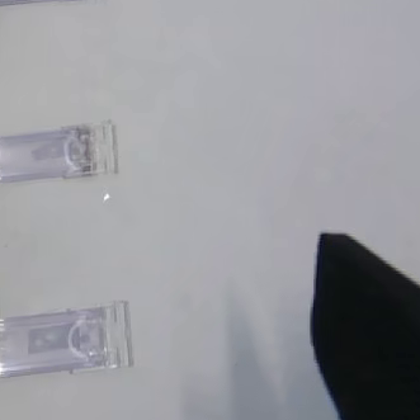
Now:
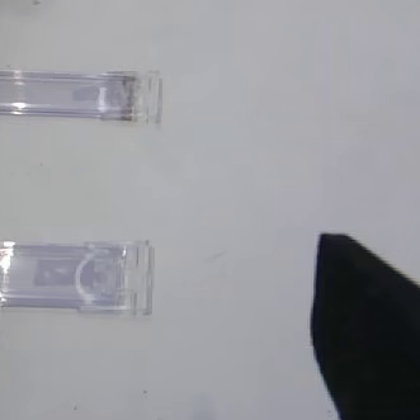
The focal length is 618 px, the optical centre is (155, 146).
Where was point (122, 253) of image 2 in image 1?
[102, 313]
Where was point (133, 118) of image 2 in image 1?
[93, 172]
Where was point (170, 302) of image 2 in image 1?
[149, 353]
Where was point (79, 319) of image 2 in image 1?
[73, 380]
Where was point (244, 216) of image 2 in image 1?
[204, 259]
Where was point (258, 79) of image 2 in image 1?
[203, 113]
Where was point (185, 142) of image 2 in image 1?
[144, 191]
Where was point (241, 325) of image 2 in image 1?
[211, 364]
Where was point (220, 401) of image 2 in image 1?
out of view
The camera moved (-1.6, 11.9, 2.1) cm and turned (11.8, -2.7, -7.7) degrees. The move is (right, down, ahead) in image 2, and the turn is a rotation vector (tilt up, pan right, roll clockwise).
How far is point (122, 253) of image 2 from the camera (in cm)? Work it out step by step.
In image 1: (102, 313)
Lens distortion: small
Corrected for the turn = (102, 313) rotated by (-11.8, 2.7, 7.7) degrees = (96, 451)
Parallax in y = 451 - 253 = 198 px
Pixels from centre = 451 - 146 = 305 px
Depth = (focal length * move down - pixels from centre * move ahead) / parallax = (618 * 11.9 - 305 * 2.1) / 198 = (7354.2 - 640.5) / 198 = 6713.7 / 198 = 33.9 cm
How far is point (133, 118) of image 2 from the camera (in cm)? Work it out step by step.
In image 1: (93, 172)
Lens distortion: small
Corrected for the turn = (93, 172) rotated by (-11.8, 2.7, 7.7) degrees = (109, 295)
Parallax in y = 295 - 118 = 177 px
Pixels from centre = 295 - 146 = 149 px
Depth = (focal length * move down - pixels from centre * move ahead) / parallax = (618 * 11.9 - 149 * 2.1) / 177 = (7354.2 - 312.9) / 177 = 7041.3 / 177 = 39.8 cm
